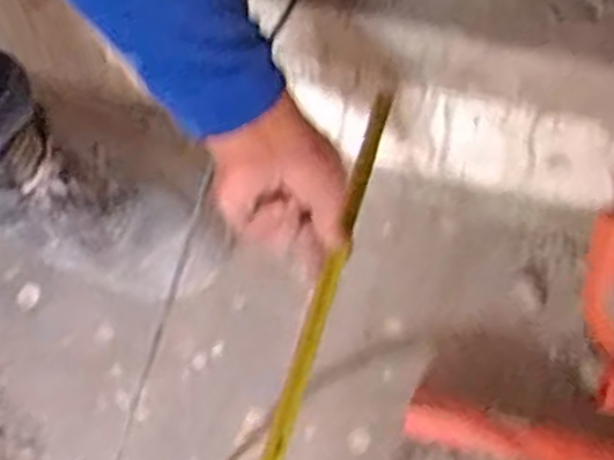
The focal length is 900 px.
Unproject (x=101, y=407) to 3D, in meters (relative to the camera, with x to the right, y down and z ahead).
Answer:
(-0.176, 0.152, 0.758)

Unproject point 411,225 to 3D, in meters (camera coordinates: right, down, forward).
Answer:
(0.095, -0.004, 0.823)

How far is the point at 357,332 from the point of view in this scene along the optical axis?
772 millimetres

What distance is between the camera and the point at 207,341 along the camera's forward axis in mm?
776

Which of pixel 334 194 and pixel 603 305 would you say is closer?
pixel 334 194

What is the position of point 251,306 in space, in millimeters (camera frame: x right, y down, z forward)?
(-48, 67, 774)

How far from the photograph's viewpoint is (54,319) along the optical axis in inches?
30.52

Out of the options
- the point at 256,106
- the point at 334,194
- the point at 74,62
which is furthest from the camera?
the point at 74,62

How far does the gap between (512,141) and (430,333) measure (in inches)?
6.93

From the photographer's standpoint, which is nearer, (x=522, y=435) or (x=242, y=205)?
(x=242, y=205)

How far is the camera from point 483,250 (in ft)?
2.675

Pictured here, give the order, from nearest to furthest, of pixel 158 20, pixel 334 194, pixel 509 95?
pixel 158 20 < pixel 334 194 < pixel 509 95

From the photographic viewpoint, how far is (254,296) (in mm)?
776

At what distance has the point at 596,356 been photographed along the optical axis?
0.755 metres

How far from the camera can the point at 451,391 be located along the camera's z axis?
745 mm

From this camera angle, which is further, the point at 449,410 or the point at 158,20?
the point at 449,410

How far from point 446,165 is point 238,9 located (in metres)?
0.354

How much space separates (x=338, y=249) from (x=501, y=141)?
0.650ft

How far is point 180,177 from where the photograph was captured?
0.859 meters

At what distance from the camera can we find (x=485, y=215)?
824mm

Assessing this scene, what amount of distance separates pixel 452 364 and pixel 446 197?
6.29 inches

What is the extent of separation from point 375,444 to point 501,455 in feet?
0.326

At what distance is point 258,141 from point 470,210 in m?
0.313
